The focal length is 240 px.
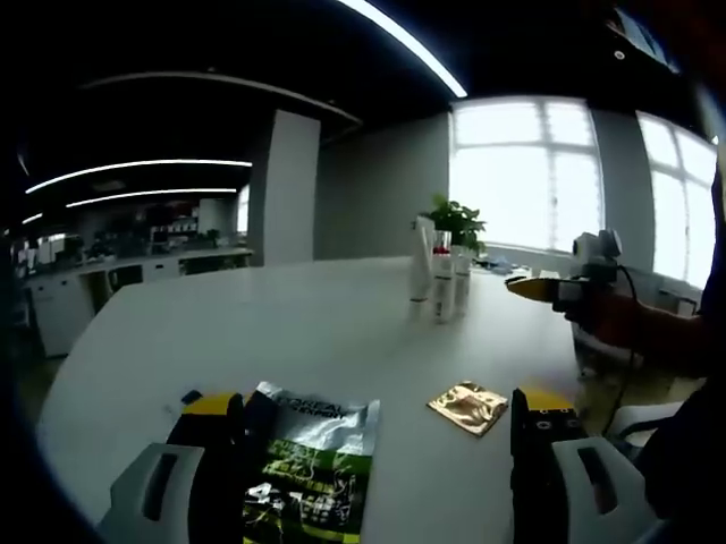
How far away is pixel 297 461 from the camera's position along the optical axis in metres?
0.12

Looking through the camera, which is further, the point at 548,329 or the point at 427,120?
the point at 427,120

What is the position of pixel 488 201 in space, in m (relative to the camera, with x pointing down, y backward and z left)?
(-0.877, -2.173, -1.179)

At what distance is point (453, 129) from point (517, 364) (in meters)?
2.86

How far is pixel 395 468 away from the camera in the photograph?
5.03 inches

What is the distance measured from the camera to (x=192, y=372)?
203 millimetres

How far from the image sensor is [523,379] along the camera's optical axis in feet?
0.75

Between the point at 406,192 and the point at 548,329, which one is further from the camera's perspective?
the point at 406,192

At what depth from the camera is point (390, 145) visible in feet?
9.13

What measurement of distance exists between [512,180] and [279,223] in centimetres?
263.6

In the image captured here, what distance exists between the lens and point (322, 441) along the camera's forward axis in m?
0.14

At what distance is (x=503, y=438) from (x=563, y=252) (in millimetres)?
2361

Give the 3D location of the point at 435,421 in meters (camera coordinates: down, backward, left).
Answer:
(0.114, -0.176, -0.052)

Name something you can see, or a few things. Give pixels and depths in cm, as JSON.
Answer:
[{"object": "potted plant", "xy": [456, 221], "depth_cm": 101.8}, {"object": "gold sachet", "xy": [467, 407], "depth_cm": 18.8}, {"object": "white table", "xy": [228, 340], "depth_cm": 29.5}]

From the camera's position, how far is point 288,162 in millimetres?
2547

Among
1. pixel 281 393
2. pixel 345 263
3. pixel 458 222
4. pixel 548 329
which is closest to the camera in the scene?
pixel 281 393

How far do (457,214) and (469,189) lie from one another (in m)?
1.58

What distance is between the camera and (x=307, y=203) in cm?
287.9
